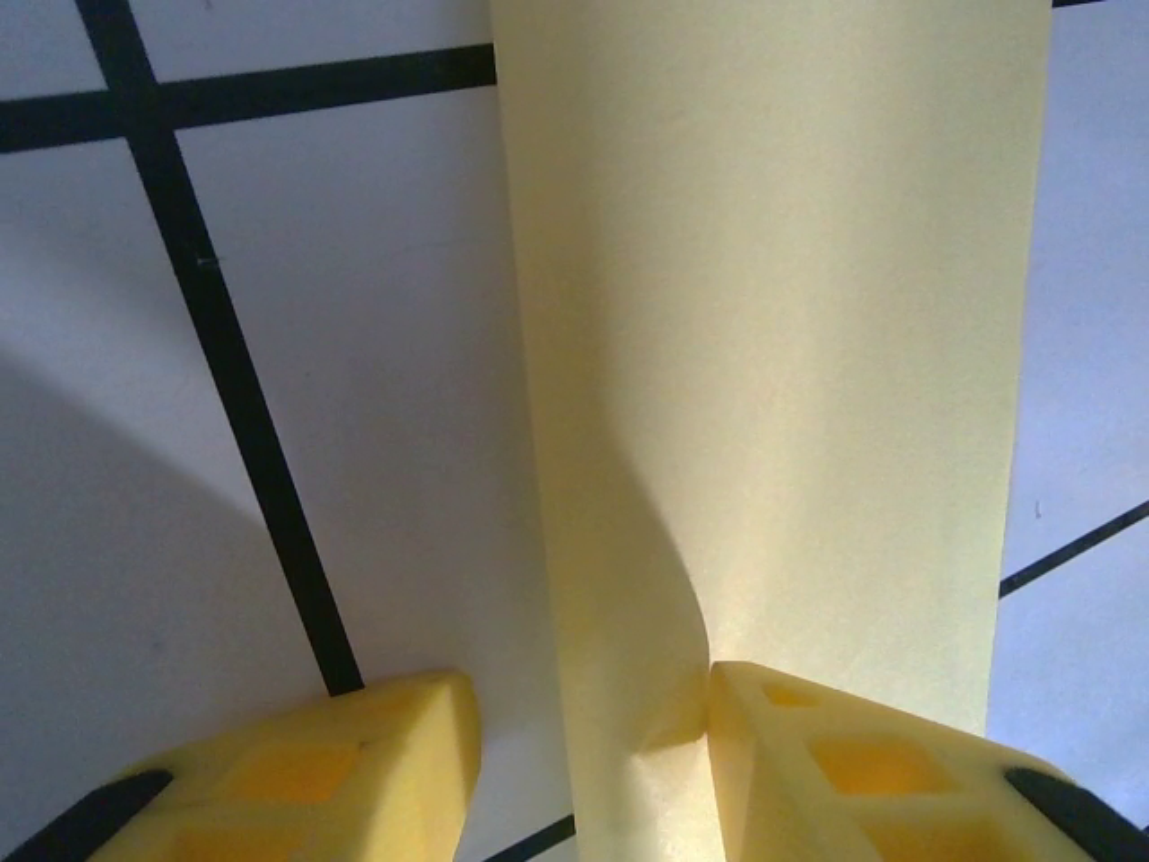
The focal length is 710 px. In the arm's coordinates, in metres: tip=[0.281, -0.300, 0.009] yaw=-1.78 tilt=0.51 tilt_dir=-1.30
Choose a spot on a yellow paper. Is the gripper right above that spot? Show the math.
Yellow paper: pixel (772, 198)
Where the gripper would land: (579, 691)
Gap right in the picture ≈ 0.028 m
Gap up in the picture ≈ 0.064 m
Picture right, in the arm's axes = (cos(yaw), sin(yaw)) = (cos(-1.78), sin(-1.78)) = (-0.208, -0.978)
Picture up, in the arm's axes = (-sin(yaw), cos(yaw)) = (0.978, -0.208)
Move = gap right * picture right + gap up * picture up = 0.028 * (-0.208, -0.978) + 0.064 * (0.978, -0.208) = (0.057, -0.041) m
Target = tip + move = (0.281, -0.300) + (0.057, -0.041) = (0.338, -0.341) m
Length of the move = sqrt(0.057^2 + (-0.041)^2) = 0.070 m
Lined up (within 0.02 m)? 0.070 >= 0.02, so no
